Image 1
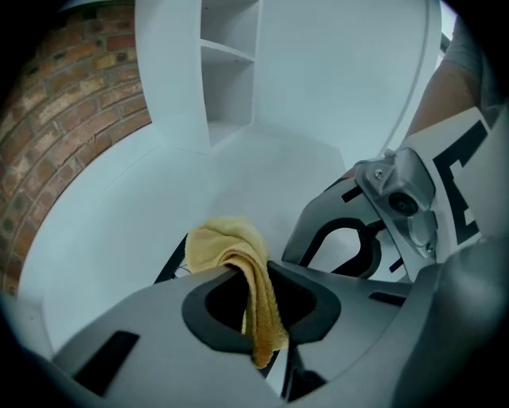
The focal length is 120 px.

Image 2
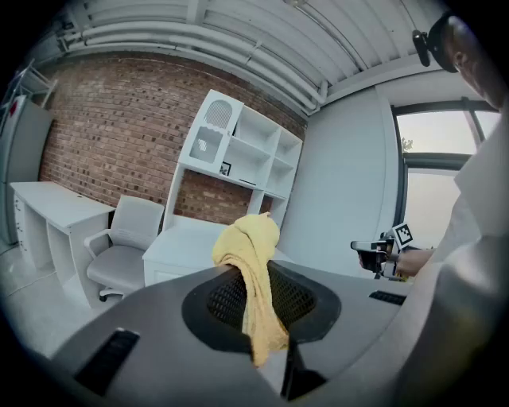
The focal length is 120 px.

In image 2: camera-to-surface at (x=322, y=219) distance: 115.2 cm
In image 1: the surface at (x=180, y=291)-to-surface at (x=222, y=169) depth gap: 19.3 cm
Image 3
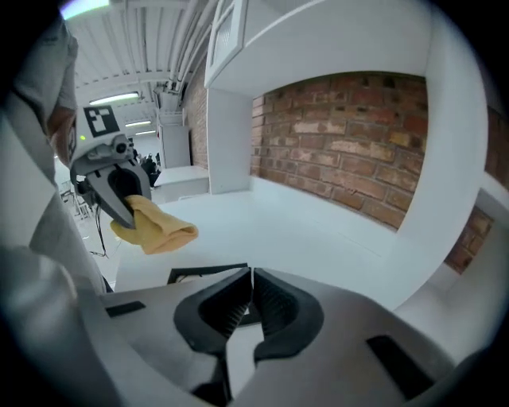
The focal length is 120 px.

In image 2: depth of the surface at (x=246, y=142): 92.9 cm
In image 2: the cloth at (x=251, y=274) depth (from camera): 9.3 cm
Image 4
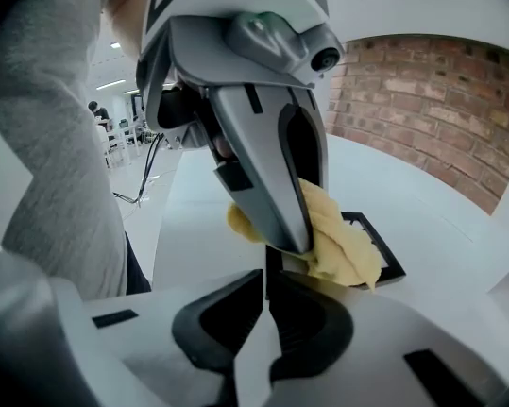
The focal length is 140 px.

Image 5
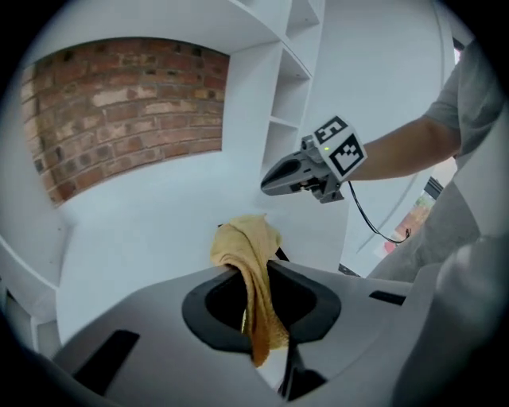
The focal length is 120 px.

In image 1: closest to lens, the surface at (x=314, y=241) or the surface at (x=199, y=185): the surface at (x=314, y=241)
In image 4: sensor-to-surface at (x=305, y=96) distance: 9.2 cm
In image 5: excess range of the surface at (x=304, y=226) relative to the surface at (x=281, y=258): 9.9 cm
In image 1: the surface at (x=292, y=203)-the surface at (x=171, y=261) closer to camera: the surface at (x=171, y=261)
